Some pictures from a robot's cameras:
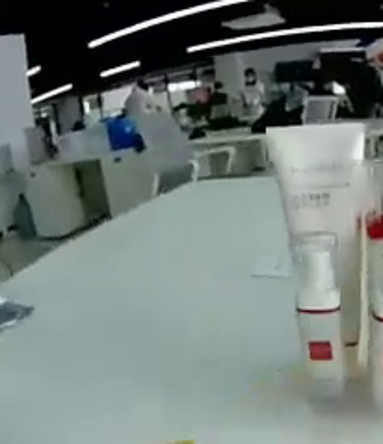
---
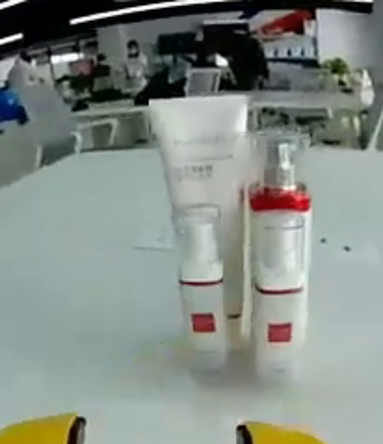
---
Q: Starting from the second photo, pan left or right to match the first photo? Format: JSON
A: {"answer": "left"}
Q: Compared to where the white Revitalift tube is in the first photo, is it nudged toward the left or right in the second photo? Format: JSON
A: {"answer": "left"}
